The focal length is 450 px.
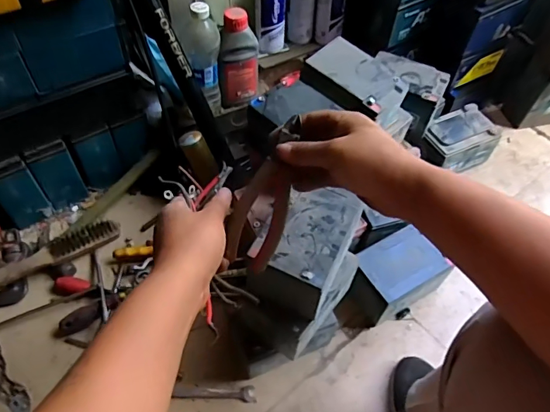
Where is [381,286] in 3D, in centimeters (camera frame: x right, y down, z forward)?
(16.6, 12.7, 72.2)

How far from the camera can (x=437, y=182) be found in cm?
33.0

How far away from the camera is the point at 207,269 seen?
1.167 feet

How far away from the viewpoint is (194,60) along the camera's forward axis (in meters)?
0.838

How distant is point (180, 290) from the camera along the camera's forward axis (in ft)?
1.053

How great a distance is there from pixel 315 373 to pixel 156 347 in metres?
0.516

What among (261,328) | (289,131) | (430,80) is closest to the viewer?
(289,131)

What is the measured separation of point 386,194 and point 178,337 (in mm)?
190

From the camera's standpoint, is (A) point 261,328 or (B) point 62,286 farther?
(B) point 62,286

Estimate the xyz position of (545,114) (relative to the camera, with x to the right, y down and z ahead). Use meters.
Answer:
(0.616, -0.209, 1.063)

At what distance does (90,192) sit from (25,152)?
0.589 ft

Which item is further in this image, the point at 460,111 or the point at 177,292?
the point at 460,111

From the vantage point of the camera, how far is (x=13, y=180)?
2.580 ft

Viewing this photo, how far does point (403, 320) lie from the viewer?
31.23 inches

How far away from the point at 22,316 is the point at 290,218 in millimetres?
546

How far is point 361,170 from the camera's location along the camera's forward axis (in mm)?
359

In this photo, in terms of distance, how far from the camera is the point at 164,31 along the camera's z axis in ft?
2.445

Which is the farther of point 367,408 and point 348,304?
point 348,304

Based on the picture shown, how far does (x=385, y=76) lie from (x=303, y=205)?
11.87 inches

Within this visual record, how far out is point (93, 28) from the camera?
69.2 centimetres

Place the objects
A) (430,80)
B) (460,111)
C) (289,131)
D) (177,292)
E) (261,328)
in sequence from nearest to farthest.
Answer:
(177,292), (289,131), (261,328), (430,80), (460,111)

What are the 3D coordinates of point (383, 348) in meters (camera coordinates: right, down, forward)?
(0.180, 0.237, 0.766)

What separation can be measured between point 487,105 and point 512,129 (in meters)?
0.113
